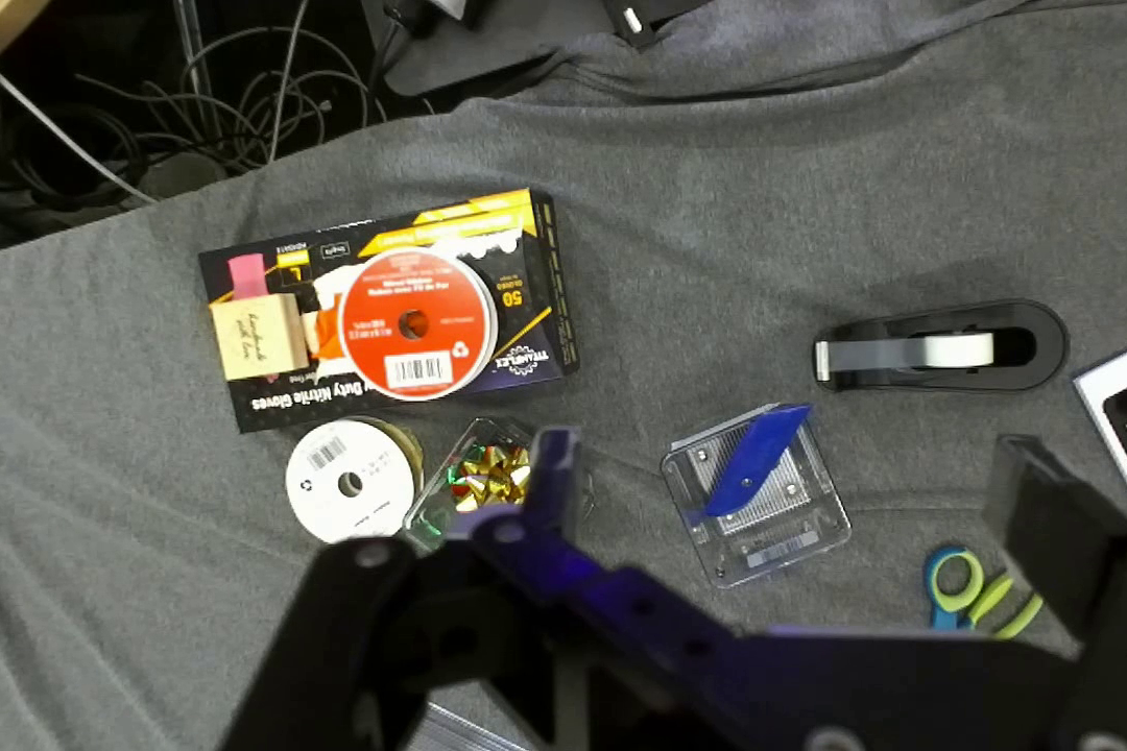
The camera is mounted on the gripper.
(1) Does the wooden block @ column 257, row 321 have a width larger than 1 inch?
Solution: Yes
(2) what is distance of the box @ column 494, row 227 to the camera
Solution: 516 millimeters
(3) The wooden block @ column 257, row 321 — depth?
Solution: 512 millimeters
